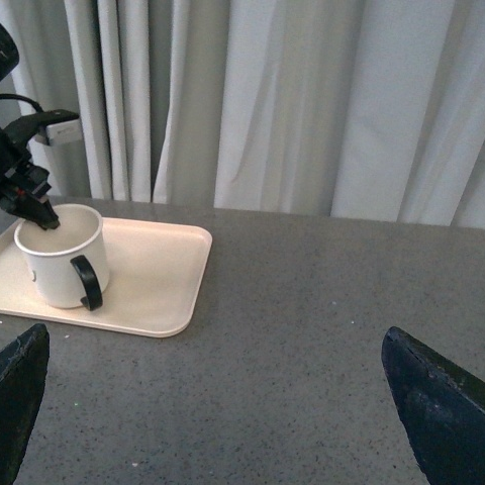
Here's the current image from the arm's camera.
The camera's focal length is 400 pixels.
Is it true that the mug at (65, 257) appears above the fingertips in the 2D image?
Yes.
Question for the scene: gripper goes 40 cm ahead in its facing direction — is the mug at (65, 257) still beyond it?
no
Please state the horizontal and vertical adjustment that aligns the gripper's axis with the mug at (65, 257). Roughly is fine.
The gripper should go 0.13 m to the left and 0.15 m down.
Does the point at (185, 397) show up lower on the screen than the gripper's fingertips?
Yes.
